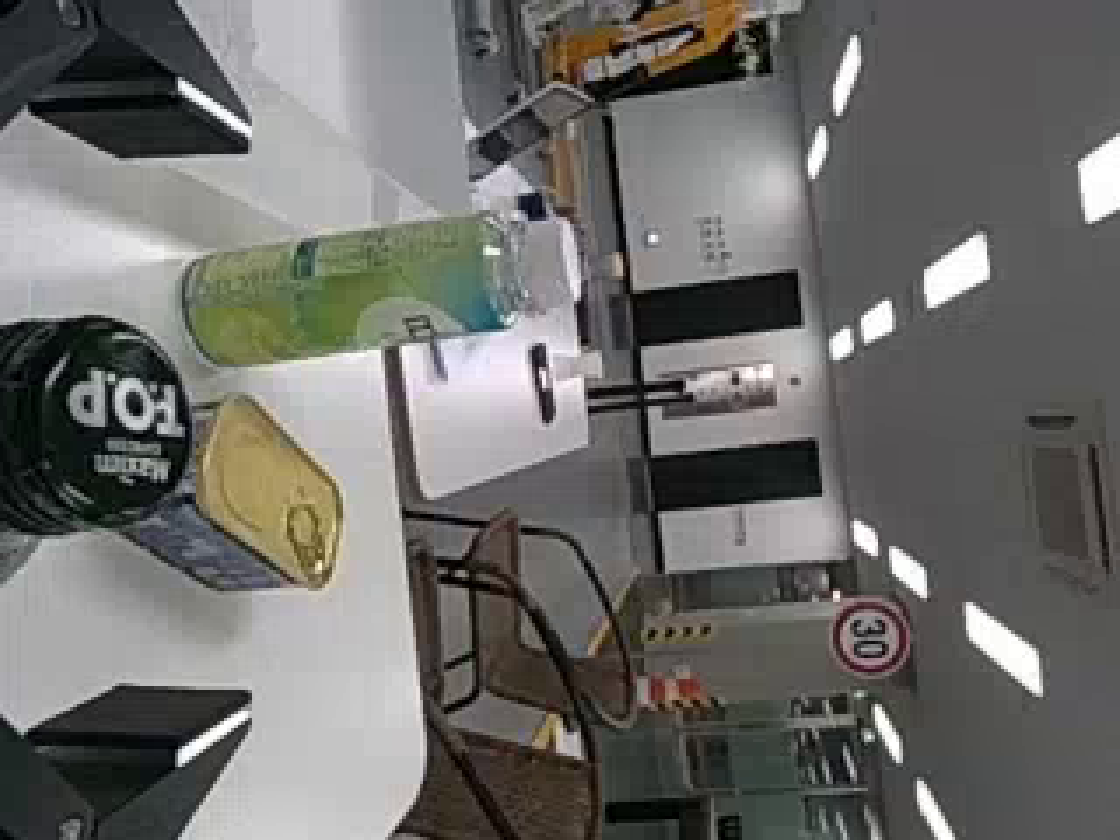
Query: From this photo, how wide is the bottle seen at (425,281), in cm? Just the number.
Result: 5.1
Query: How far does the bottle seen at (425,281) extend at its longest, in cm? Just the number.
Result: 18.1
